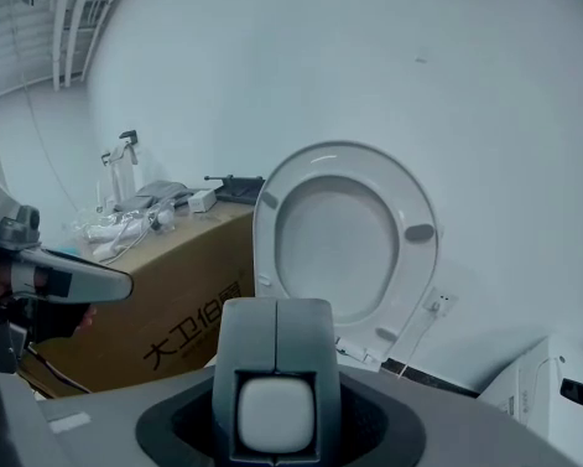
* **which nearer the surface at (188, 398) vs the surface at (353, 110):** the surface at (188, 398)
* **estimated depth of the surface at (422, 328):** 52.3 cm
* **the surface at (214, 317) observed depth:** 50.0 cm
